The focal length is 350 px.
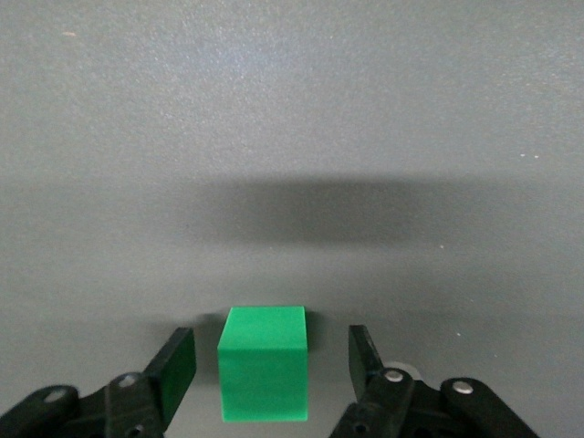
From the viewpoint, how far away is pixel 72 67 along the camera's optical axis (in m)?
0.14

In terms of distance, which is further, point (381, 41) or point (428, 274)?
point (428, 274)

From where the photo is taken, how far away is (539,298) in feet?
0.54

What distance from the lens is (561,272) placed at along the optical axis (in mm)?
161

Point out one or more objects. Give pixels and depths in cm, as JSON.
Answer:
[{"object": "green cube", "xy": [264, 363], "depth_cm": 13.5}]

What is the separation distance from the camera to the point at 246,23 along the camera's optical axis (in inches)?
5.39

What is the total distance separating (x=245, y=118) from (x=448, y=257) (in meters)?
0.11

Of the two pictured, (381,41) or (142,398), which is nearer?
(142,398)

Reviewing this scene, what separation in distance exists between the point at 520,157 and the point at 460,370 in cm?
10.4

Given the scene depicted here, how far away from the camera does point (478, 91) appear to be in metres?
0.14

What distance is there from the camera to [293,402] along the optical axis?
0.14m

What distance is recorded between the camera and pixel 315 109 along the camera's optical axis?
144 millimetres

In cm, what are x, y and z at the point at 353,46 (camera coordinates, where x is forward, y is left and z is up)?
(14.0, -2.3, 7.0)

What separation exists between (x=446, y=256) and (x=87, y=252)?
160 mm

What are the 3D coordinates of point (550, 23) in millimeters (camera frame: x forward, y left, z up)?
(139, -101, 79)

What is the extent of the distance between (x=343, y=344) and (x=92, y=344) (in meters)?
0.12

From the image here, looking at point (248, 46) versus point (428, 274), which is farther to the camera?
point (428, 274)

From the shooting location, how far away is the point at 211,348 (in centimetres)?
16.6
